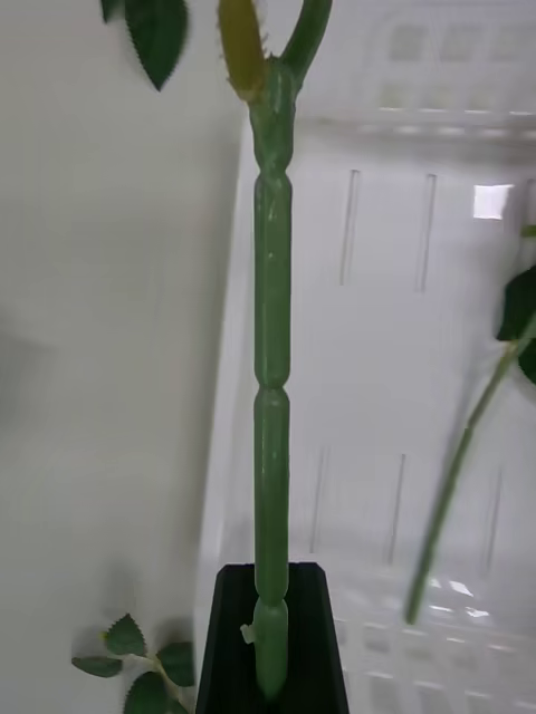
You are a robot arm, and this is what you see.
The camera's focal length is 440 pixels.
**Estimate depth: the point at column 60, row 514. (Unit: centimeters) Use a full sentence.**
The depth of the point at column 60, row 514 is 32.4 centimeters.

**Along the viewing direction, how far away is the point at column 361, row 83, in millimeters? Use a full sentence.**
From where the picture was taken, the point at column 361, row 83 is about 286 millimeters away.

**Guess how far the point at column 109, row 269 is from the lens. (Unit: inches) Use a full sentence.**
The range from the camera to the point at column 109, row 269 is 12.4 inches.

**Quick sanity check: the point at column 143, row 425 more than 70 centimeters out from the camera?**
No

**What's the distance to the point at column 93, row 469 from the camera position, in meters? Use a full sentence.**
The camera is separated from the point at column 93, row 469 by 0.319 meters.

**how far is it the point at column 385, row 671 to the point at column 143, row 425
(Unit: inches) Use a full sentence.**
The real-world distance between the point at column 385, row 671 and the point at column 143, row 425 is approximately 8.4 inches.

